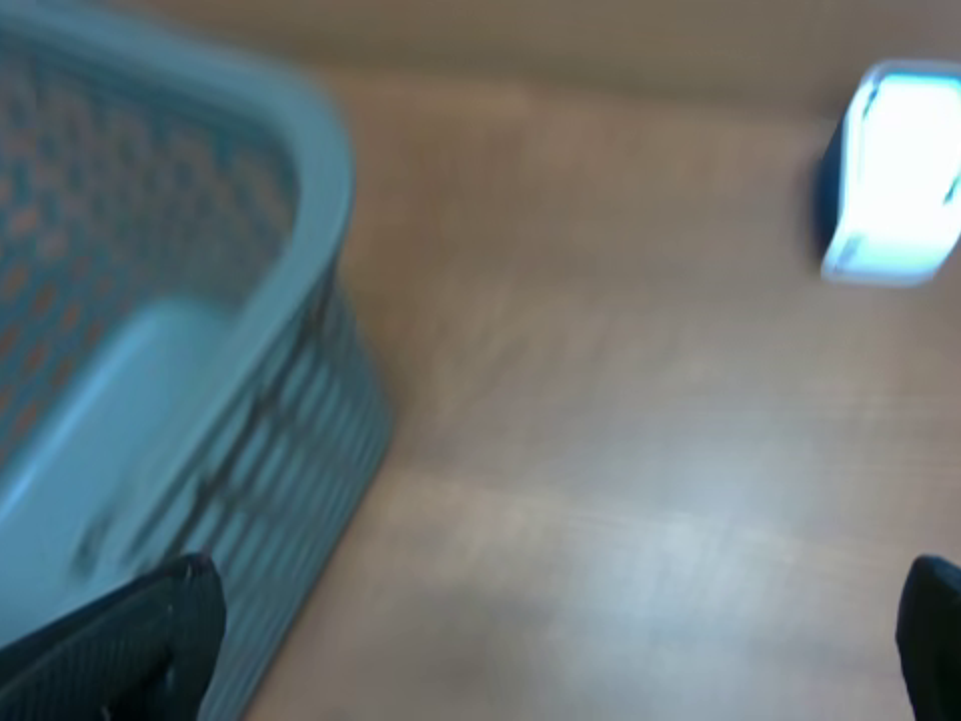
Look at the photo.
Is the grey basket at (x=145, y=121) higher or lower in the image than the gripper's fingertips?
higher
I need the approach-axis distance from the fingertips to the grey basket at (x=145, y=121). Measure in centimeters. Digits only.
23.8
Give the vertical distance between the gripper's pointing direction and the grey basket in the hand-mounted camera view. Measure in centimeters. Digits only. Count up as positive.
4.2
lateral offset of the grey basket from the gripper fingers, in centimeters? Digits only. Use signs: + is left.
18.3
